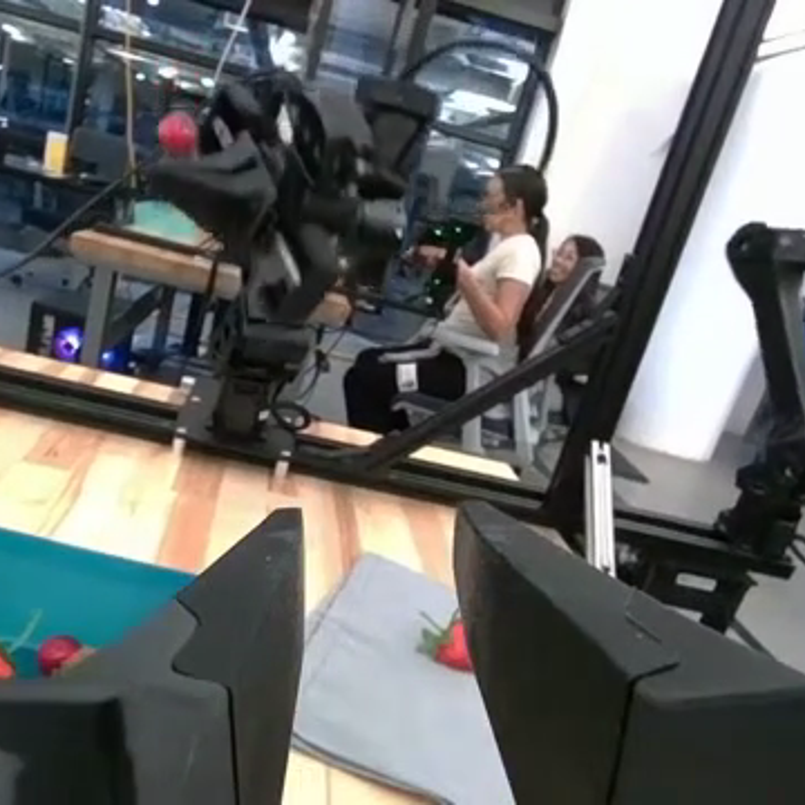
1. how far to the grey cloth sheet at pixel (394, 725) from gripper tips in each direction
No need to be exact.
right: 4 cm, down: 26 cm, forward: 24 cm
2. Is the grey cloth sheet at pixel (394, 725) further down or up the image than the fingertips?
down
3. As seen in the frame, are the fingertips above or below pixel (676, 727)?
above
